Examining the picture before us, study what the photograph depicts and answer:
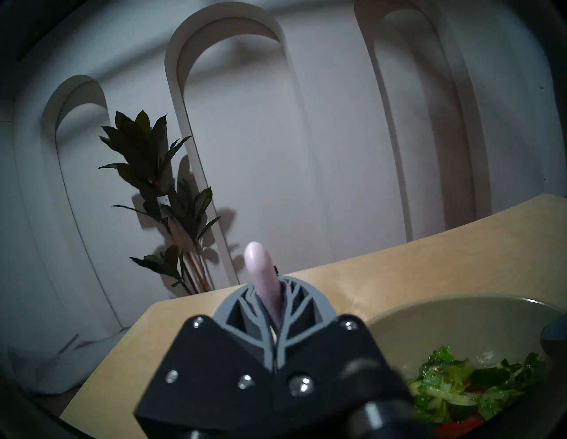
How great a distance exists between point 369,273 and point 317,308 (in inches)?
14.49

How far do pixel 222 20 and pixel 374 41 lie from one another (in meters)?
1.214

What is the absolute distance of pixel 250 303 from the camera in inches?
3.88

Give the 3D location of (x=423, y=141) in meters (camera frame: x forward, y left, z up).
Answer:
(1.677, -1.200, 0.670)

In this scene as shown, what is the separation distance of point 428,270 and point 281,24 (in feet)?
5.683

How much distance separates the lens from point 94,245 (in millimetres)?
1814

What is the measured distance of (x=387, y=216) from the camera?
5.401 feet

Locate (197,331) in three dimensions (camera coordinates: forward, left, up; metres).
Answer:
(0.075, 0.031, -0.041)

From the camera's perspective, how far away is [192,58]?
147.7 centimetres

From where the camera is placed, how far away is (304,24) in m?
1.288

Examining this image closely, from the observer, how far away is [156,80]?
1.337 metres

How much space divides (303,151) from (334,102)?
1.364 ft

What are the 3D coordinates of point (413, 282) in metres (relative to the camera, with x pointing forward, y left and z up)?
(0.353, -0.229, -0.109)

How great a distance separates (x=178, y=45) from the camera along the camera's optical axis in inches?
53.54

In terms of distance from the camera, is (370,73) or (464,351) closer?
(464,351)

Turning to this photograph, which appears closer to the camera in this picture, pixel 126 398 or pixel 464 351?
pixel 464 351

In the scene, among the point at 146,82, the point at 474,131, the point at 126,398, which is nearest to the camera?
the point at 126,398

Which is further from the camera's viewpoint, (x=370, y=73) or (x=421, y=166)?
(x=421, y=166)

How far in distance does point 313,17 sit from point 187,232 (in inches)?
69.73

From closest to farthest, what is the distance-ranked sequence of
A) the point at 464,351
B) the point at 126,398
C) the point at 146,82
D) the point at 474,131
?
the point at 464,351 → the point at 126,398 → the point at 146,82 → the point at 474,131

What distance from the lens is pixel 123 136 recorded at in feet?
3.371

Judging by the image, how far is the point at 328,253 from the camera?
5.981 ft

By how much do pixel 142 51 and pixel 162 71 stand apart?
259 mm
